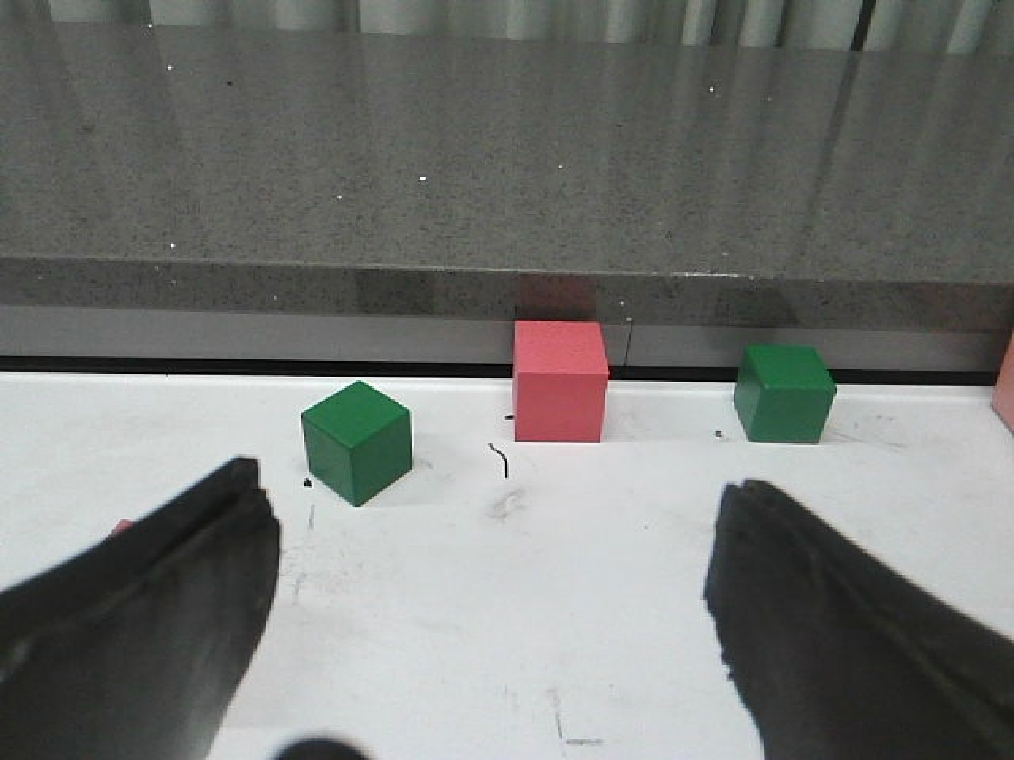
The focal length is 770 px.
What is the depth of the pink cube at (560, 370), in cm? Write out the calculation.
True size: about 8.2 cm
Edge pixels: (560, 322), (560, 440)
Size in pixels = 440 - 322 = 118 px
Depth = focal length * true size / size in pixels = 770 * 8.2 / 118 = 53.5 cm
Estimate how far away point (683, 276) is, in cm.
53.6
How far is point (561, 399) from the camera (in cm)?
50.7
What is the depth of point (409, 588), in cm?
42.9
